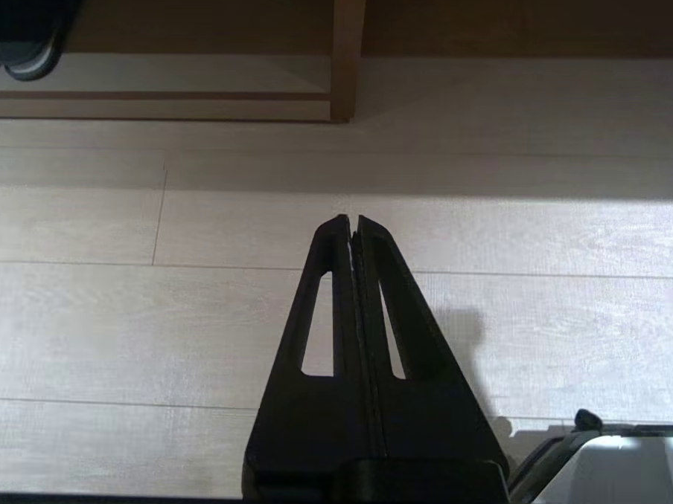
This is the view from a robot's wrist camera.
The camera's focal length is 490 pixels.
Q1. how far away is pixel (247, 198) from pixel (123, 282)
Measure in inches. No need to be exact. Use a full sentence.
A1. Measured in 3D, the distance from pixel (123, 282) to pixel (247, 198) is 9 in.

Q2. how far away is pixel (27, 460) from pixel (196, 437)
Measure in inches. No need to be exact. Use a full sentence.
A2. Measured in 3D, the distance from pixel (196, 437) to pixel (27, 460) is 9 in.

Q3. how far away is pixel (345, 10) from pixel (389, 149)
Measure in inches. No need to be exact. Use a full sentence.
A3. Measured in 3D, the distance from pixel (389, 149) to pixel (345, 10) is 10 in.

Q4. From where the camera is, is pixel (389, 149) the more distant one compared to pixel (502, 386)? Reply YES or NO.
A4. YES

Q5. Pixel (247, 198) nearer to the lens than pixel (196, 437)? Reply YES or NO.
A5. NO

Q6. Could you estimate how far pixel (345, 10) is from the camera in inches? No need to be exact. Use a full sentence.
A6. Looking through the camera, pixel (345, 10) is about 23 in away.

